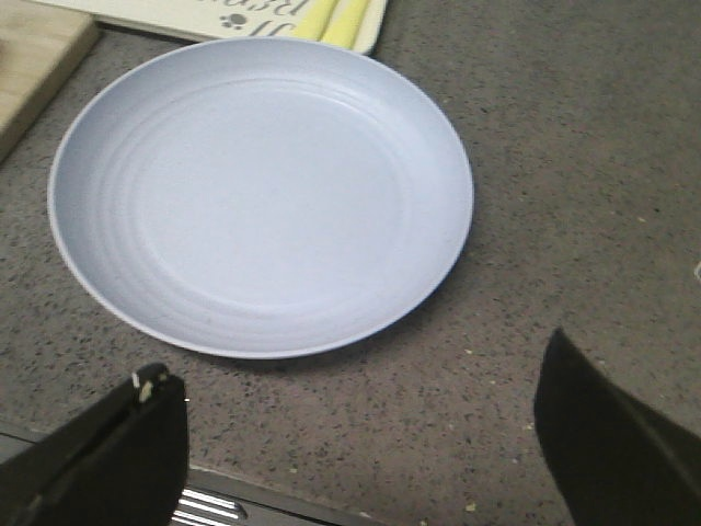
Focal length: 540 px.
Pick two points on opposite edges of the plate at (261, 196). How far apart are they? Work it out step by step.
Physical size: about 22.1 cm
Edges: (48, 207), (472, 189)
Apparent size = sqrt((472 - 48)^2 + (207 - 189)^2) = 424 px
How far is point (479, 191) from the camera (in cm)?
33.8
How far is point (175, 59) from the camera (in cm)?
34.3
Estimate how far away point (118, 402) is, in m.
0.094
